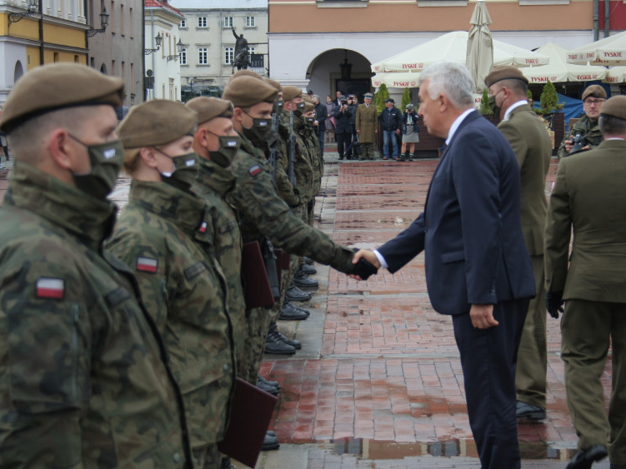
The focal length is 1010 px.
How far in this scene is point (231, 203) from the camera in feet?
16.0

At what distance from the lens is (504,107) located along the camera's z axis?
6.12 m

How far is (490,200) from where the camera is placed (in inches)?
170

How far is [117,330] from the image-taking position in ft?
7.95

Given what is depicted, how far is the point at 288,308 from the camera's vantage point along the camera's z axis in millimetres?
9395

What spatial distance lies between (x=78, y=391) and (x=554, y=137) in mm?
25946

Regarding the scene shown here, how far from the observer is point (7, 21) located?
3720cm

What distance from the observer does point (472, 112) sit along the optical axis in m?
4.56

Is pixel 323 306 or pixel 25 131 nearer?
pixel 25 131

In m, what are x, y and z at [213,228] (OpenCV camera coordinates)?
(-0.40, -0.02, 4.11)

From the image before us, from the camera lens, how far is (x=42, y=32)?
4048cm

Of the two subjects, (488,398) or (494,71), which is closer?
(488,398)

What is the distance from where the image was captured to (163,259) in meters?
3.26

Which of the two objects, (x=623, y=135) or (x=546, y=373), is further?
(x=546, y=373)

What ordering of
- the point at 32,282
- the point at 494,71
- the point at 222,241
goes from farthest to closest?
the point at 494,71
the point at 222,241
the point at 32,282

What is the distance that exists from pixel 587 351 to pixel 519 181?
1140mm

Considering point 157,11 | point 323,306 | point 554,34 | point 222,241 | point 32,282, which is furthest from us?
point 157,11

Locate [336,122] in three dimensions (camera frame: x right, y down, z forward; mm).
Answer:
(668, -3188, 29003)

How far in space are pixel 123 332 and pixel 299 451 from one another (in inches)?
132

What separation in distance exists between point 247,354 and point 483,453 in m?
1.38

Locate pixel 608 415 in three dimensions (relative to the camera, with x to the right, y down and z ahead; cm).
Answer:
(163, 100, 554)

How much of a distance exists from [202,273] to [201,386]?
378mm

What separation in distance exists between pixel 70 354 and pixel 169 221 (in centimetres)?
118
